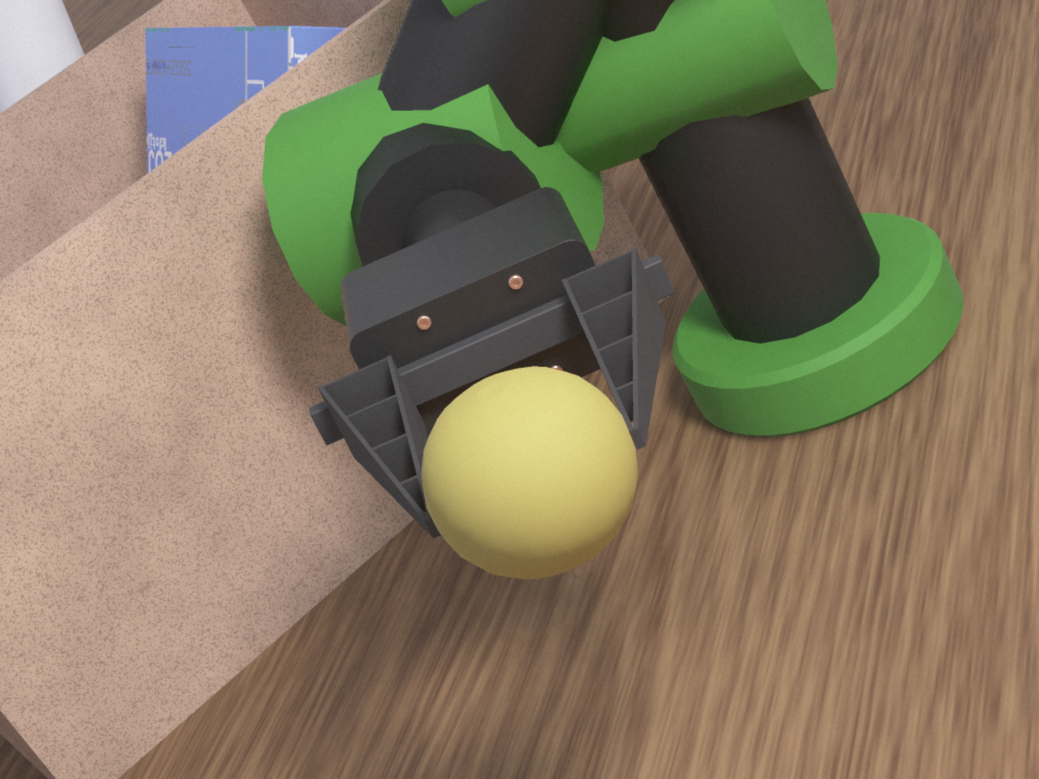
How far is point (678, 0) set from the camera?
0.74 meters

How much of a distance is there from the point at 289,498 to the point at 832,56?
326 millimetres

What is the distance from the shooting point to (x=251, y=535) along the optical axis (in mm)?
884

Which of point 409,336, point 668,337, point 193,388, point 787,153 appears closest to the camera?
point 409,336

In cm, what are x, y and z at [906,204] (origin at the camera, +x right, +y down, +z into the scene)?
(19.9, -9.5, 95.9)

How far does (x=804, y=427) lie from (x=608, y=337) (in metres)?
0.24

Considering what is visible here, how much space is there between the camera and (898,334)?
0.81m

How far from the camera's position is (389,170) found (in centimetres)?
72.3

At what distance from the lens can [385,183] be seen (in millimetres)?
725

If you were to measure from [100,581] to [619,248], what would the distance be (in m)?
0.32

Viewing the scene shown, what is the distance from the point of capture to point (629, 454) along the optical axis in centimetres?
53.3

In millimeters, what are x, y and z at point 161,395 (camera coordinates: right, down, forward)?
(-163, 3, 848)

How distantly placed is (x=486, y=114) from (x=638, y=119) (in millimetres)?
74

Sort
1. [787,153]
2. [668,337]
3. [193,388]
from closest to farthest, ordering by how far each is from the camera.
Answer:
[787,153] → [193,388] → [668,337]

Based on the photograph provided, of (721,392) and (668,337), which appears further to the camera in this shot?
(668,337)

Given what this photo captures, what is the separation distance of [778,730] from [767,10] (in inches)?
10.99

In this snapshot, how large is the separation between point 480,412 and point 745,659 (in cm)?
23.9

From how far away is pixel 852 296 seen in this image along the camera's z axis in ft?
2.71

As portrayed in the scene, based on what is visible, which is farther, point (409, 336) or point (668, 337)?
point (668, 337)

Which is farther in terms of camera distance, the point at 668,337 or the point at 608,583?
the point at 668,337

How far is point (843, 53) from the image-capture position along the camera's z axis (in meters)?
1.16

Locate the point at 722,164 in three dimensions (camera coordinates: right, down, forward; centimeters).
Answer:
(8.6, -9.6, 78.9)

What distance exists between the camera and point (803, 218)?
80.6cm
